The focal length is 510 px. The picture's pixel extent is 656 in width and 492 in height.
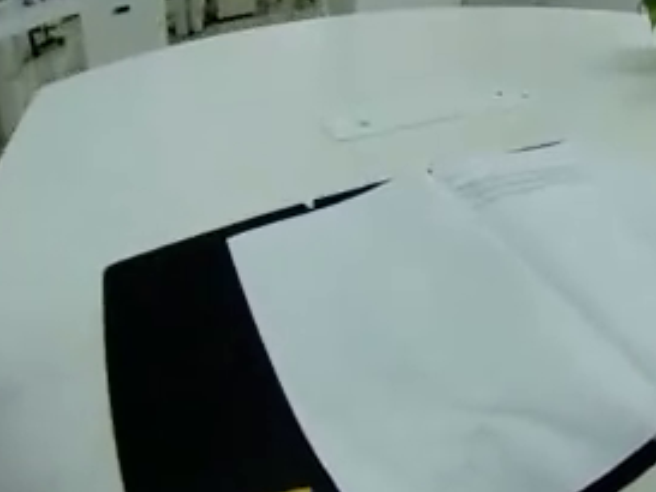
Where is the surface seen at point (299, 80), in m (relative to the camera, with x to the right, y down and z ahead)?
(-0.052, -0.232, 0.702)

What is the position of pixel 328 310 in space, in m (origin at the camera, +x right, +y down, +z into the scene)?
(-0.001, 0.042, 0.330)

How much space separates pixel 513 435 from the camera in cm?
23.5

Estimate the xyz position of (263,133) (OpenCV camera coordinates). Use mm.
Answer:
(-78, -125, 567)

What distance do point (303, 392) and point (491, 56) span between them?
689mm

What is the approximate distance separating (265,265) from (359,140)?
8.36 inches

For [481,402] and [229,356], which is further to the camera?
[229,356]

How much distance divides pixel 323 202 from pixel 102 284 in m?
0.20

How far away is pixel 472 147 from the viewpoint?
1.652 feet

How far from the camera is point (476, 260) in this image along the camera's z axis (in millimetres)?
346

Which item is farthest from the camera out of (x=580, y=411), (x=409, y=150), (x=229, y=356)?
(x=409, y=150)

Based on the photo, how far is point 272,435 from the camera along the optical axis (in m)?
0.26

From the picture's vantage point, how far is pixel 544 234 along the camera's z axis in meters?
0.36

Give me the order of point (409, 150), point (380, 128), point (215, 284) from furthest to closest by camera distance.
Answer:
point (380, 128) → point (409, 150) → point (215, 284)

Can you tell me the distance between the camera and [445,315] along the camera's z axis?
1.021ft

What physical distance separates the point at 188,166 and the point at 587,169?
1.330 feet

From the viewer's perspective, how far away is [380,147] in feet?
1.69

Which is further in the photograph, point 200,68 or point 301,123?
point 200,68

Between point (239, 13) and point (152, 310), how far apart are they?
495.9cm

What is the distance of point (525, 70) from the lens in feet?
2.33

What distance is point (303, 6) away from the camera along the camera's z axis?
15.504 feet

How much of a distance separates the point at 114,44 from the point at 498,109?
2.02 meters

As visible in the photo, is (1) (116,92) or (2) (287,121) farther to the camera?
(1) (116,92)
